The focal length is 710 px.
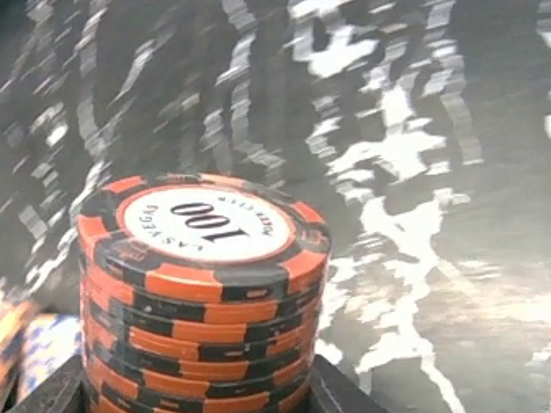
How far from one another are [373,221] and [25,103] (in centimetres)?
18.3

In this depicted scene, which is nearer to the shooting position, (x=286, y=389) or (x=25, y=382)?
(x=286, y=389)

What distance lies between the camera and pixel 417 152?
30.2cm

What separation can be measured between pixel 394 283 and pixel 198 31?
14.9 cm

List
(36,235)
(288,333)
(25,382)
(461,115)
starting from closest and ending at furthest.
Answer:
(288,333) < (25,382) < (461,115) < (36,235)

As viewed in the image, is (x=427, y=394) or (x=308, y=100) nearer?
(x=427, y=394)

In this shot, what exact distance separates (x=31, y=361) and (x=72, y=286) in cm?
5.1

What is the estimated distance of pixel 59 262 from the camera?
32.3cm

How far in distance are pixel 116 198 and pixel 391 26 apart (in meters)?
0.231

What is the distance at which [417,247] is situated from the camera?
11.46 inches

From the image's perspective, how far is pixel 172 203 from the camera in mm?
114

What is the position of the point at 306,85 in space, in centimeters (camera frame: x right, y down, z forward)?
(1.3, -5.2, 32.1)

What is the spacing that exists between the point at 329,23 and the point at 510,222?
0.386 ft

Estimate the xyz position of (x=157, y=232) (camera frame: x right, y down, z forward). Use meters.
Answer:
(-0.018, 0.004, 0.104)

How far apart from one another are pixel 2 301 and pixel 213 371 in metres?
0.214

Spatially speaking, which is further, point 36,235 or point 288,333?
point 36,235

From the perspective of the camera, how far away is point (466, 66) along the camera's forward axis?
308 mm

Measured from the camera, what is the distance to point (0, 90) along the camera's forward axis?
1.169 feet

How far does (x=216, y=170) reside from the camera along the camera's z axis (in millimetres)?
319

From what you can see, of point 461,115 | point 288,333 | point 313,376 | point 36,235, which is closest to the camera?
point 288,333

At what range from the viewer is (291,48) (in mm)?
327

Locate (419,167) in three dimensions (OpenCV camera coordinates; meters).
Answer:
(0.058, -0.015, 0.300)

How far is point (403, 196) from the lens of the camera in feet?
0.978
